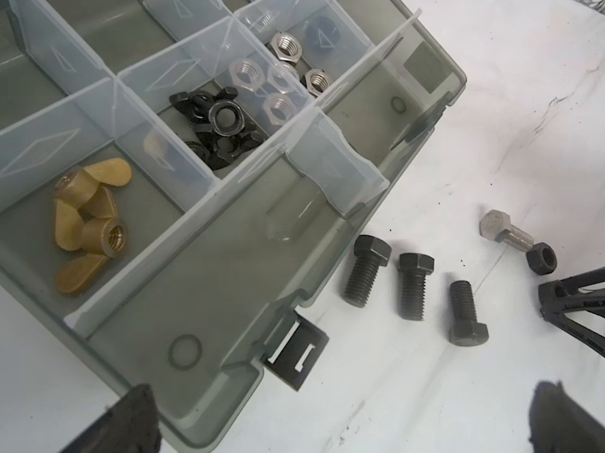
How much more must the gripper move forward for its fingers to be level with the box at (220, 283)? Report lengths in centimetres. About 10.6 cm.
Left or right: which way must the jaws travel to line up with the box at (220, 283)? Left.
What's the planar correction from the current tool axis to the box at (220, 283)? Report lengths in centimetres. 6.7 cm left, then 5.0 cm down.
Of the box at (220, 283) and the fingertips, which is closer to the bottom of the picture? The fingertips.
